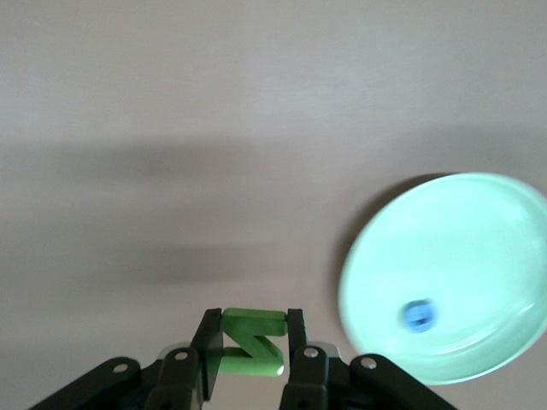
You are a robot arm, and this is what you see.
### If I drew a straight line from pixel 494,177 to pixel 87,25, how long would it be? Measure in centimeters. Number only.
33.2

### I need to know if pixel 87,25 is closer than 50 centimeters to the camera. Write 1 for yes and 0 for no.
1

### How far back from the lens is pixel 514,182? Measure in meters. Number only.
0.289

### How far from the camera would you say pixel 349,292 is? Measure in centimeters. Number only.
28.4

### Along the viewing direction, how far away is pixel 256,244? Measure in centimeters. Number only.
28.8

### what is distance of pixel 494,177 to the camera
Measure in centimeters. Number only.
26.2

